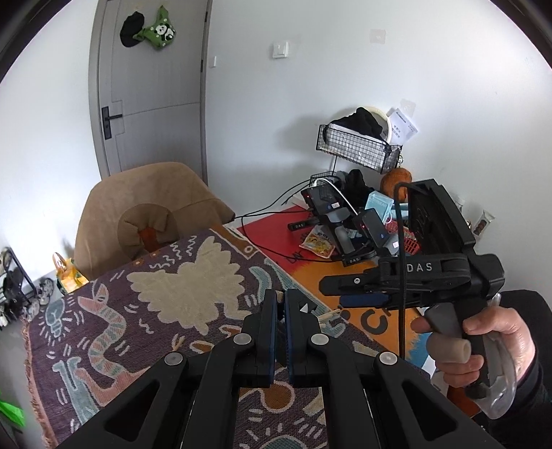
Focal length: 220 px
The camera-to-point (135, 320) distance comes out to 35.9 cm.
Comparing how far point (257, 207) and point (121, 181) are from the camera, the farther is point (257, 207).
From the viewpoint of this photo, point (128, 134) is 121.4 cm away.
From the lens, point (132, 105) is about 112.4 cm away.
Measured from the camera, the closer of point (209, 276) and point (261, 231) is point (209, 276).
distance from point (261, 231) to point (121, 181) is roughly 48.7 cm
